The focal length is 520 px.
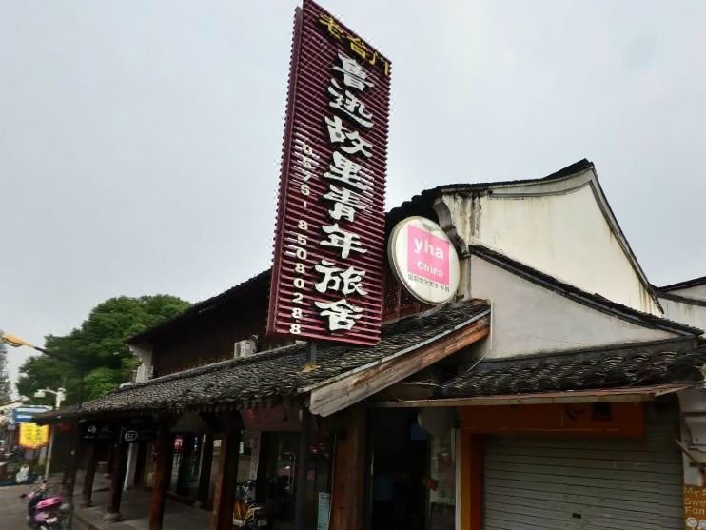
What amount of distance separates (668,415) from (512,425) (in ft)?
6.71

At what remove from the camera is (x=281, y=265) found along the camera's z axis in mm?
7469

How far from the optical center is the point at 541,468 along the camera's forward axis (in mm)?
7539

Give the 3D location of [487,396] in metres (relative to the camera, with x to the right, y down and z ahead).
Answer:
(1.68, 1.64, 6.48)

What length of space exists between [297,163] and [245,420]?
6.04 metres

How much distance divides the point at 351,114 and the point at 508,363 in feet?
16.2

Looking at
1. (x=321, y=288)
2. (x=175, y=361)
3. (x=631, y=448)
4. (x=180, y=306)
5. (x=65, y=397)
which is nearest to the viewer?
(x=631, y=448)

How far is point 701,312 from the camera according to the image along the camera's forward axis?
1464 cm

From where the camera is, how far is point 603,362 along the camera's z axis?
6848 mm

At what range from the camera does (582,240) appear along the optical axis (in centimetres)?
1274

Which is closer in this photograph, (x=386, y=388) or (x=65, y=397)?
(x=386, y=388)

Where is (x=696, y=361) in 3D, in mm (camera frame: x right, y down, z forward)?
(3666, 1024, 5516)

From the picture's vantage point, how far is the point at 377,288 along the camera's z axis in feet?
28.6

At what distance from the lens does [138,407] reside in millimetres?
11539

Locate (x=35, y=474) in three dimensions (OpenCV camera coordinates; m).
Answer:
(-19.68, 12.98, 32.09)

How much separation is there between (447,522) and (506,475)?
4.69ft

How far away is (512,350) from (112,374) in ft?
125

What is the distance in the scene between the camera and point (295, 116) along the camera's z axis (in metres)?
8.13

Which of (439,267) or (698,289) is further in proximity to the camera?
(698,289)

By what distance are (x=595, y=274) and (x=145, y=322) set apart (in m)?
39.7

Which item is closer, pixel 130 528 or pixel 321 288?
pixel 321 288

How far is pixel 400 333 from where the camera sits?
916cm

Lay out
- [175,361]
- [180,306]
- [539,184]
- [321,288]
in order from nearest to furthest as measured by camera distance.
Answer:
[321,288]
[539,184]
[175,361]
[180,306]
